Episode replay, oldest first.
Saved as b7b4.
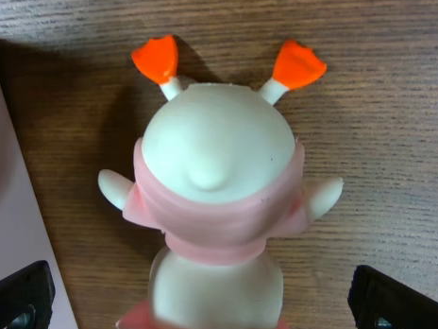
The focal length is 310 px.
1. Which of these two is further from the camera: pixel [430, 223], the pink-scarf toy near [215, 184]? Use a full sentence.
In terms of distance to the camera, between pixel [430, 223] and the pink-scarf toy near [215, 184] the larger belongs to pixel [430, 223].
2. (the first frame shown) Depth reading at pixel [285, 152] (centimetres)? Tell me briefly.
The range from the camera to pixel [285, 152] is 8.3 cm.
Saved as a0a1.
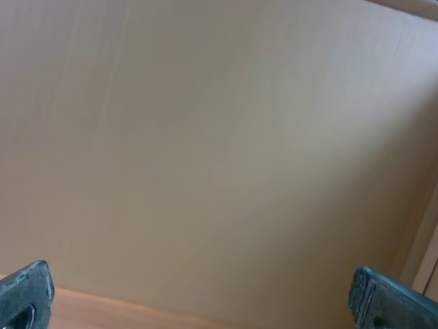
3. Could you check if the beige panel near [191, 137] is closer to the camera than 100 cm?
yes
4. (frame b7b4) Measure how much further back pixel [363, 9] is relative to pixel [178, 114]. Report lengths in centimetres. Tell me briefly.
Depth-wise, pixel [363, 9] exceeds pixel [178, 114] by 2.0 cm.
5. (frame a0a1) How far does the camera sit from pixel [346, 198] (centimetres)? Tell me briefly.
Pixel [346, 198] has a depth from the camera of 66.0 cm.
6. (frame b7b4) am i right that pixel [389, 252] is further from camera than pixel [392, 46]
yes
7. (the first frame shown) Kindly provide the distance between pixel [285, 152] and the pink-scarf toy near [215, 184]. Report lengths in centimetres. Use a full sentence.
Measured in 3D, the distance from pixel [285, 152] to the pink-scarf toy near [215, 184] is 2.2 cm.
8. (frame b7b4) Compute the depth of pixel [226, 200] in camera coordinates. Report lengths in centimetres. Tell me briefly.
The depth of pixel [226, 200] is 7.7 cm.
